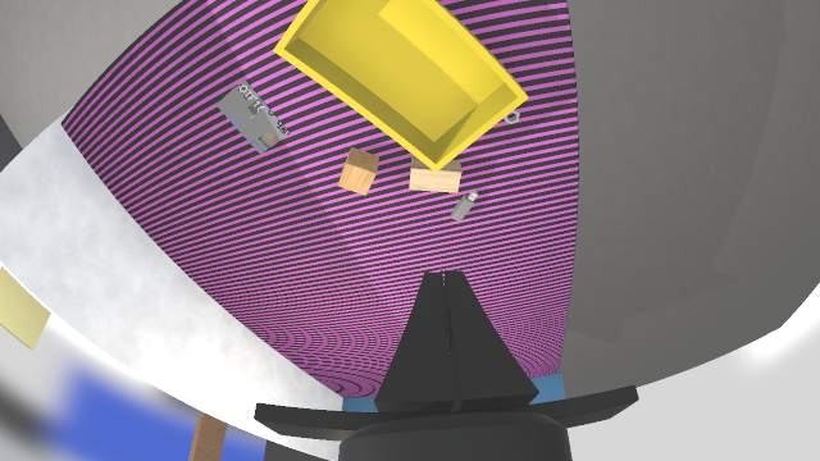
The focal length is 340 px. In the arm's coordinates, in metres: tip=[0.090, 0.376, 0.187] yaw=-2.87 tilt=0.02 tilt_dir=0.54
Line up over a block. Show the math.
Block: pixel (433, 179)
Spot straight below the gripper: (427, 72)
Gap right in the picture: about 0.007 m
Gap up in the picture: about -0.121 m
Picture right, in the arm's axes = (cos(yaw), sin(yaw)) = (cos(-2.87), sin(-2.87)) = (-0.963, -0.268)
Picture up, in the arm's axes = (-sin(yaw), cos(yaw)) = (0.268, -0.963)
Move = gap right * picture right + gap up * picture up = 0.007 * (-0.963, -0.268) + (-0.121) * (0.268, -0.963) = (-0.039, 0.115) m
Target = tip + move = (0.090, 0.376) + (-0.039, 0.115) = (0.051, 0.491) m
Distance to move = sqrt((-0.039)^2 + 0.115^2) = 0.121 m
Lined up before the move (within 0.02 m)? 0.121 >= 0.02, so no
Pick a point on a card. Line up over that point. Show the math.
Card: pixel (253, 117)
Spot straight below the gripper: (427, 72)
Gap right in the picture: about -0.201 m
Gap up in the picture: about -0.037 m
Picture right, in the arm's axes = (cos(yaw), sin(yaw)) = (cos(-2.87), sin(-2.87)) = (-0.963, -0.268)
Picture up, in the arm's axes = (-sin(yaw), cos(yaw)) = (0.268, -0.963)
Move = gap right * picture right + gap up * picture up = -0.201 * (-0.963, -0.268) + (-0.037) * (0.268, -0.963) = (0.184, 0.089) m
Target = tip + move = (0.090, 0.376) + (0.184, 0.089) = (0.274, 0.465) m
Distance to move = sqrt(0.184^2 + 0.089^2) = 0.204 m
Lined up before the move (within 0.02 m)? 0.204 >= 0.02, so no
